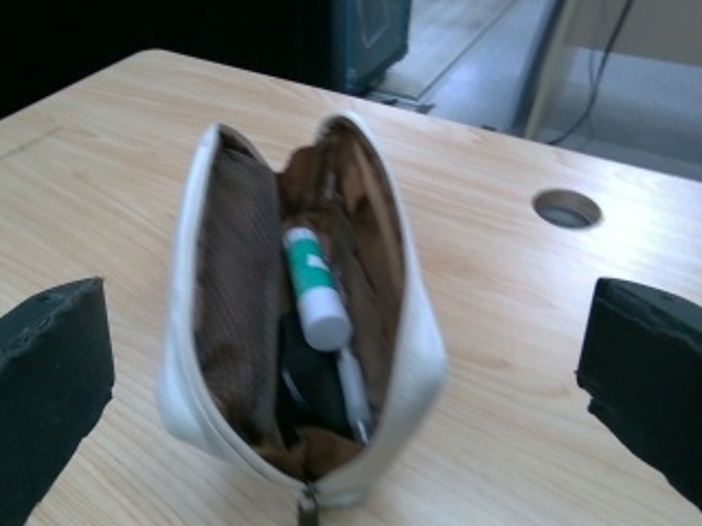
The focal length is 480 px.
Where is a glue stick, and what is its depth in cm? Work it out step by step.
Position in the image: (323, 314)
Edge pixels: (295, 295), (333, 283)
Span in the image = sqrt((333 - 295)**2 + (295 - 283)**2) = 40 px
Real span ~ 2.1 cm
Distance = focal length * real span / span in the image = 480 * 2.1 / 40 = 25.2 cm
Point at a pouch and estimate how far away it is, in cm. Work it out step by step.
Position in the image: (216, 389)
Edge pixels: (170, 297), (436, 325)
Span in the image = sqrt((436 - 170)**2 + (325 - 297)**2) = 267 px
Real span ~ 10.4 cm
Distance = focal length * real span / span in the image = 480 * 10.4 / 267 = 18.7 cm
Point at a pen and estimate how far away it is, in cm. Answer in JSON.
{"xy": [347, 367], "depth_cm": 24.5}
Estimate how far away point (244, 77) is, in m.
0.559
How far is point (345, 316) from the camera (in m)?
0.242
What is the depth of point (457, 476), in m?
0.232
